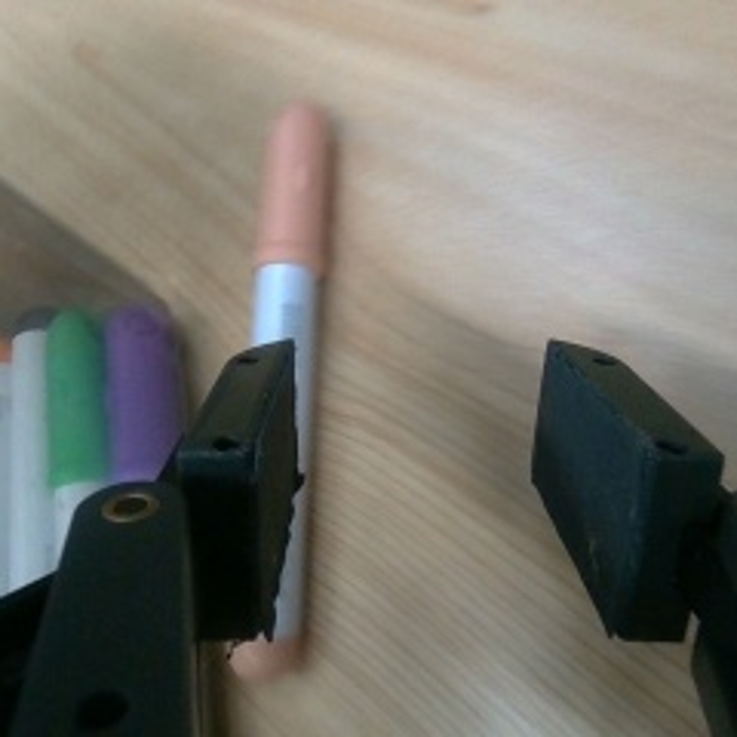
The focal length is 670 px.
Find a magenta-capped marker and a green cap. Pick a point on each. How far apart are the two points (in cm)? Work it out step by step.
Magenta-capped marker: pixel (142, 394), depth ≈ 15.8 cm
Green cap: pixel (75, 348), depth ≈ 16.8 cm
Offset across the image ≈ 2.3 cm
Depth offset = 16.8 − 15.8 = 1.0 cm
Distance = √(offset across the image² + depth offset²) = √(2.3² + 1.0²) = 2.5 cm
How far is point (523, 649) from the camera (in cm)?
12.7
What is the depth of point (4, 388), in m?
0.18
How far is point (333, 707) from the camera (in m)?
0.14
